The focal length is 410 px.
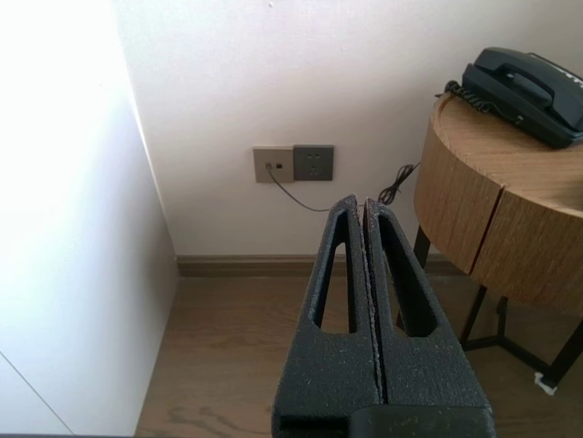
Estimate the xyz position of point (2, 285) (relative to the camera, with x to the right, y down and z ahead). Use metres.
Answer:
(-0.335, 0.078, 0.504)

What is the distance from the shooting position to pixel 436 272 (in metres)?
1.157

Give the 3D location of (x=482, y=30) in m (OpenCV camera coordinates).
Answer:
(0.357, -0.352, 0.735)

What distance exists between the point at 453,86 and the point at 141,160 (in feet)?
2.104

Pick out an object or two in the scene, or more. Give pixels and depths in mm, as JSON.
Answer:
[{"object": "table", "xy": [491, 219], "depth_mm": 503}, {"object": "telephone", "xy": [545, 95], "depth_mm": 554}]

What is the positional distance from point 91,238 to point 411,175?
2.184 feet

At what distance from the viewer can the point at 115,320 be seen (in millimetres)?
784

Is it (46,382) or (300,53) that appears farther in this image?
(300,53)

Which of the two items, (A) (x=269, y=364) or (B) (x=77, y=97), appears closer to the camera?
(B) (x=77, y=97)

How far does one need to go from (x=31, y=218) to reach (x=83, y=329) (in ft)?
0.711

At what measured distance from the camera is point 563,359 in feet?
2.691

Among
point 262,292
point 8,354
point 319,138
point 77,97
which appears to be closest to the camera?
point 8,354

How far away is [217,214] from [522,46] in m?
0.762

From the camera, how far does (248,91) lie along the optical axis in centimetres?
83.4

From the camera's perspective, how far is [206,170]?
0.958 meters

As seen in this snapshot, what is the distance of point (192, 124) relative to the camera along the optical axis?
2.907 feet

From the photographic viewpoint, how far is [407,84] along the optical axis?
31.82 inches

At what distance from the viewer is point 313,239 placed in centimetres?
109.9
